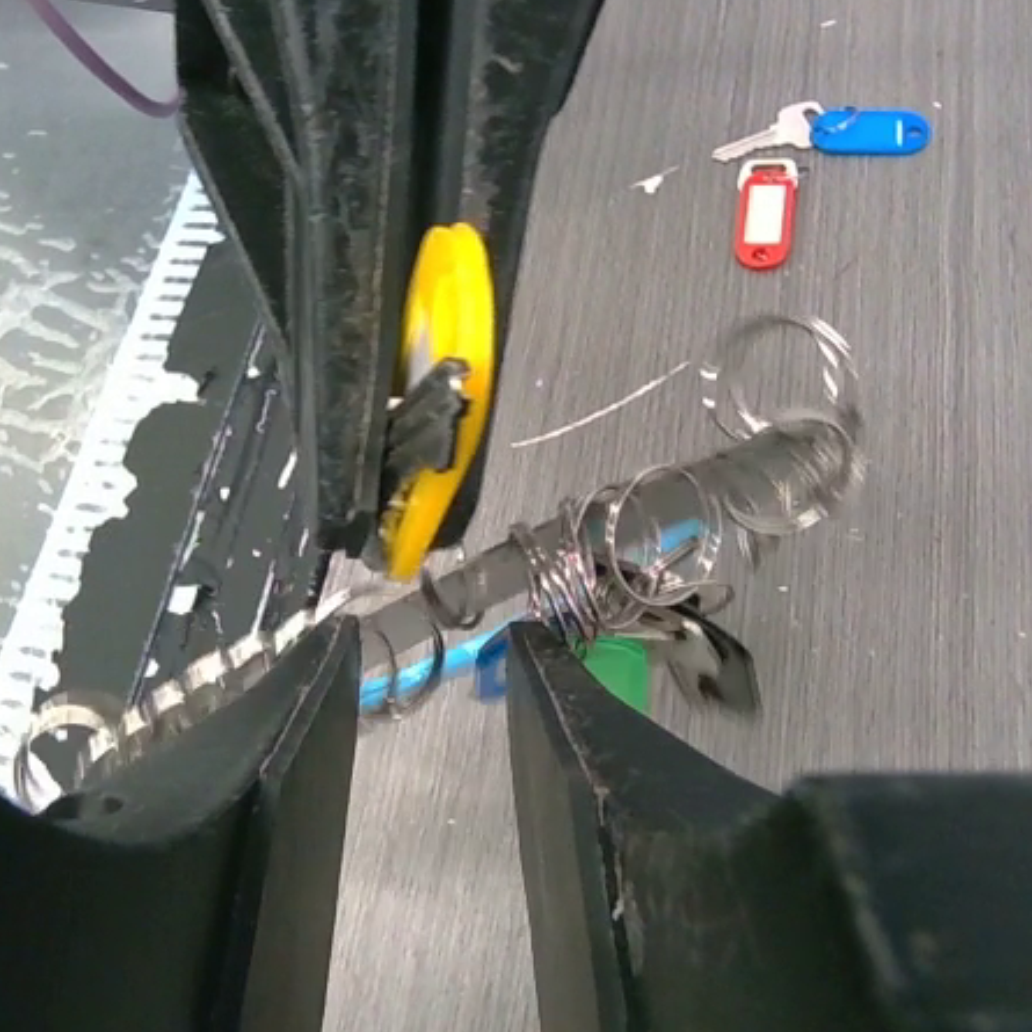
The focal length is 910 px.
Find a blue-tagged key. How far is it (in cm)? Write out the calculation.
Location: (845, 131)
Edges: (812, 131), (931, 131)
Span in pixels = 931 − 812 = 119 px
Physical span ≈ 4.9 cm
Distance from the camera = focal length × physical span ÷ span in pixels = 910 × 4.9 ÷ 119 = 37.5 cm
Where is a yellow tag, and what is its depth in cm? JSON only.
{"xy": [448, 304], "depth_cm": 8.1}
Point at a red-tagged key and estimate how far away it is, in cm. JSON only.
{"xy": [768, 182], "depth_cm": 39.2}
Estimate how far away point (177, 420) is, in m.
0.405
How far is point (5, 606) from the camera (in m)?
0.385
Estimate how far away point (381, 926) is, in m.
0.311
